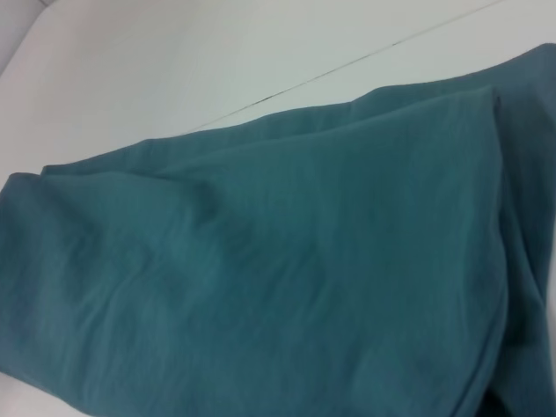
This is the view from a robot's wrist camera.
(1) Estimate depth: the surface at (275, 119). Roughly is fine.
Solution: approx. 41 cm
(2) How far apart are the surface at (275, 119) and the surface at (505, 216) in real space, point to point? Roughly is fine.
Solution: approx. 21 cm
(3) Which is at a greater distance from the camera, the surface at (428, 336) or the surface at (373, 47)?
Solution: the surface at (373, 47)
(4) Distance of the surface at (304, 68) from camera < 18 cm? Return a boolean.
Solution: false
(5) How far from the camera would you say the surface at (144, 376) is? Roughly is fine.
Solution: approx. 32 cm
(6) Depth reading at the surface at (310, 316)? Roughly is fine.
Solution: approx. 27 cm
(7) How much distance separates the camera from the surface at (505, 216)? Roughly is fine.
Solution: approx. 25 cm
(8) how far between the surface at (304, 68) and the surface at (373, 47)
Roughly is fine.
Solution: approx. 6 cm
